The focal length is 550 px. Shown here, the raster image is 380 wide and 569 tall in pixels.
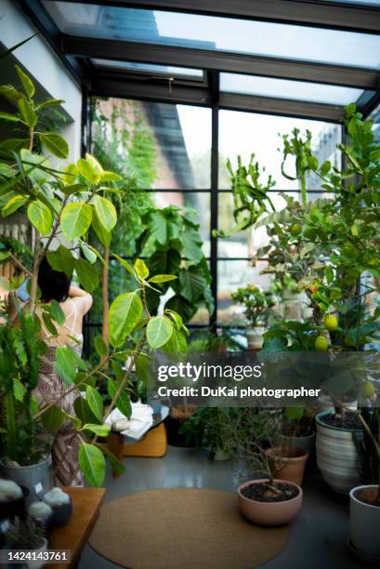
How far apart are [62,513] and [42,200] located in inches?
35.6

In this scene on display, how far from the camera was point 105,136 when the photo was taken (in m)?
5.74

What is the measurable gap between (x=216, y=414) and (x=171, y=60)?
296 cm

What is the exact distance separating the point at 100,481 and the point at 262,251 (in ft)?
6.88

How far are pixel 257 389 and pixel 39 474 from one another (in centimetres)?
247

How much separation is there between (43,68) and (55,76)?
0.37 metres

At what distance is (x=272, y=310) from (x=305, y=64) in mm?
2170

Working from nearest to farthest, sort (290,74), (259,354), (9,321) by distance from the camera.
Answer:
(9,321) → (259,354) → (290,74)

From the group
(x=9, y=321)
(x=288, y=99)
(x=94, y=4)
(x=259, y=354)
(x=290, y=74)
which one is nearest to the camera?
(x=9, y=321)

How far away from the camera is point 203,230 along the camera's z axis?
575 cm

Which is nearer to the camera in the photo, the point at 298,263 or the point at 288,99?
the point at 298,263

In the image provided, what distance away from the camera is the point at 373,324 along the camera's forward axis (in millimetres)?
2799

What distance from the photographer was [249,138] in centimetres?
569

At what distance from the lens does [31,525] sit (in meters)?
1.40

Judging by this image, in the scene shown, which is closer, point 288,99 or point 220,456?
point 220,456

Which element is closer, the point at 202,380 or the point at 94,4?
the point at 94,4

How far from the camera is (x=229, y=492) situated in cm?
367

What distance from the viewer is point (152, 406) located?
173 inches

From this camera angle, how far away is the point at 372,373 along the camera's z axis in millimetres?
2670

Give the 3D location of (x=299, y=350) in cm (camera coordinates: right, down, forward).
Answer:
(57, 34, 285)

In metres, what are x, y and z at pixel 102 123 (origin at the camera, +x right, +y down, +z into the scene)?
(-0.91, -1.68, 5.75)

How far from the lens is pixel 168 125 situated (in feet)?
18.9

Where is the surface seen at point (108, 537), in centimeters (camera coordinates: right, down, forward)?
(-45, 138, 301)
